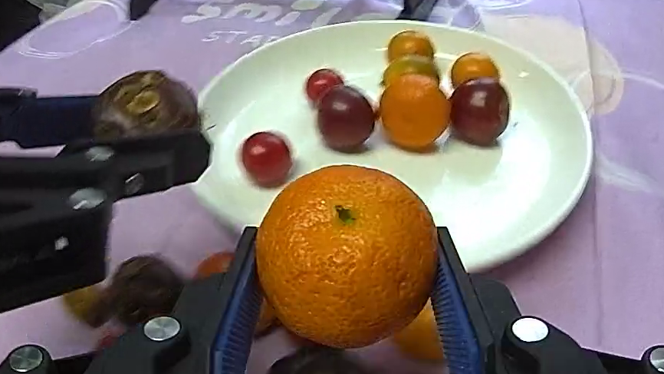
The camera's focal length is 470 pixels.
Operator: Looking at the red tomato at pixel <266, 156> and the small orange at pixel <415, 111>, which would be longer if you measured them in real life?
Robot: small orange
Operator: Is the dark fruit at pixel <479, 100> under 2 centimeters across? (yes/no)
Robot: no
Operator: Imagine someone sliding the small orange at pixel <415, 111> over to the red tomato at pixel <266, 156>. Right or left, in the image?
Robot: left
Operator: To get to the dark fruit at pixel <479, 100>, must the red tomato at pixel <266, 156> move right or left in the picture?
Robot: right
